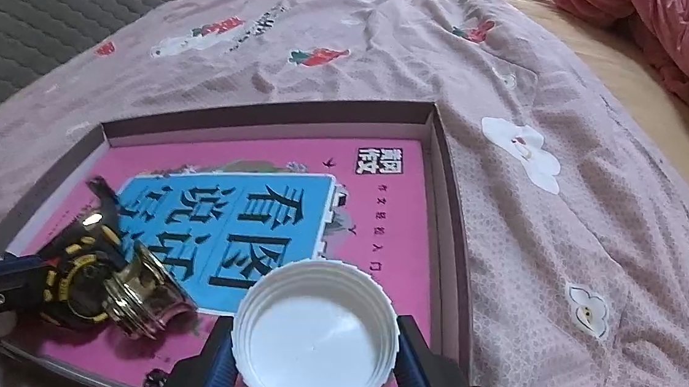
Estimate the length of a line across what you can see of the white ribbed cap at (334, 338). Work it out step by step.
Actual span ≈ 4.9 cm
Edges: (233, 343), (397, 335)
Span in pixels = √((397 − 233)² + (343 − 335)²) = 164 px
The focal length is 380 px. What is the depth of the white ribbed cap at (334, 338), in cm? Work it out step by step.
Depth = focal length × actual span / span in pixels = 380 × 4.9 / 164 = 11.4 cm
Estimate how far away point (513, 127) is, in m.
0.285
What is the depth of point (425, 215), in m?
0.206
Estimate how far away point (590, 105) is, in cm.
26.1
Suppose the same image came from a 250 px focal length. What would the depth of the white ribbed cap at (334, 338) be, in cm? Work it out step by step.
Depth = focal length × actual span / span in pixels = 250 × 4.9 / 164 = 7.5 cm
